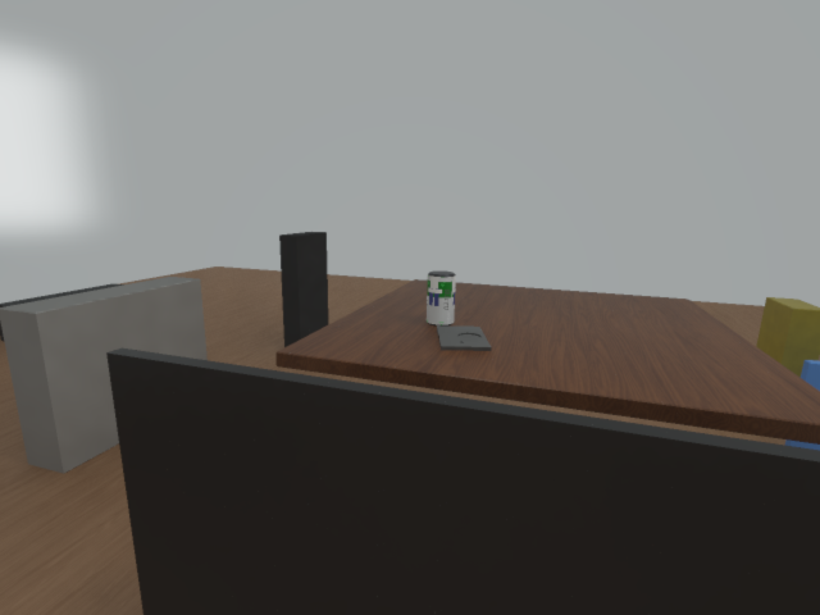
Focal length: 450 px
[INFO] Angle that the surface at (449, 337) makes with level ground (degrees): 0
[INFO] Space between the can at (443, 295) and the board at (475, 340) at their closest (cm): 1.9
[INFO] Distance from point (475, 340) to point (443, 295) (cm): 15.4
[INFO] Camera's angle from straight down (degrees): 77
